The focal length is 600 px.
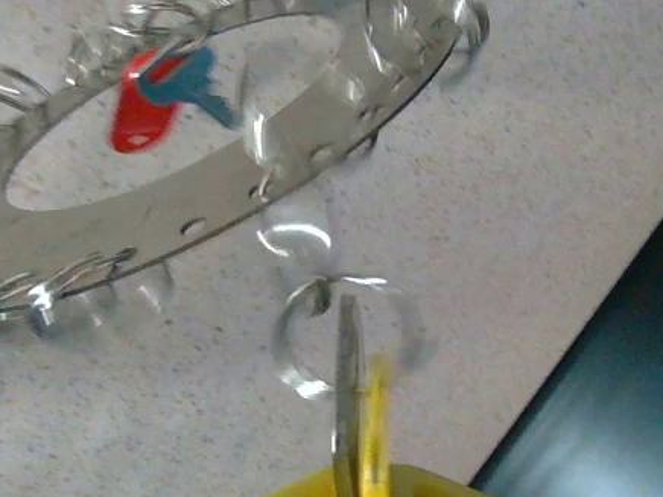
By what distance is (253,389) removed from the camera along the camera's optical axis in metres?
0.384

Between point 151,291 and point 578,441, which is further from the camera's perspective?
point 578,441

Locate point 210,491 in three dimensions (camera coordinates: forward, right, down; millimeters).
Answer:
(411, -84, 169)

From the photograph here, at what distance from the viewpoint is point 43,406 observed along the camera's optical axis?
31.2 cm

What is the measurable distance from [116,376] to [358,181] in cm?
17.1

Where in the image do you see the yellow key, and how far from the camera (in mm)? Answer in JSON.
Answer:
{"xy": [376, 464], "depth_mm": 70}

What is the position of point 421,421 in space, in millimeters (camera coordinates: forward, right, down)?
(507, 79, 151)

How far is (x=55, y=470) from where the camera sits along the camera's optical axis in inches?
13.21

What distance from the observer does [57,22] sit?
0.770ft

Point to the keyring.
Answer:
[123,228]

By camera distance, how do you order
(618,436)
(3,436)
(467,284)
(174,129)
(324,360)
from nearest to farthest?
(174,129) → (3,436) → (324,360) → (467,284) → (618,436)

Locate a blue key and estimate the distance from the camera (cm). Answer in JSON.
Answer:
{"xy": [195, 90], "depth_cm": 26.4}

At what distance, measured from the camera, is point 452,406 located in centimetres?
52.2

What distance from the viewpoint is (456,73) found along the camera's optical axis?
0.339m

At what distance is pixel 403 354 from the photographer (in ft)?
1.461

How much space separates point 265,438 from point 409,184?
0.661 feet

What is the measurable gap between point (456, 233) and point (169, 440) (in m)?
0.231

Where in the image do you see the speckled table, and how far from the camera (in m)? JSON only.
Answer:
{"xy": [63, 479], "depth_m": 0.341}

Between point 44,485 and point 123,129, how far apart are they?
212 millimetres

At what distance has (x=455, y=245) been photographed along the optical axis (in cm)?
41.5

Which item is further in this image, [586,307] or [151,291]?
[586,307]

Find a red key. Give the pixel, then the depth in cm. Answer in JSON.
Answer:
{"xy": [139, 117], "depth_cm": 26.3}
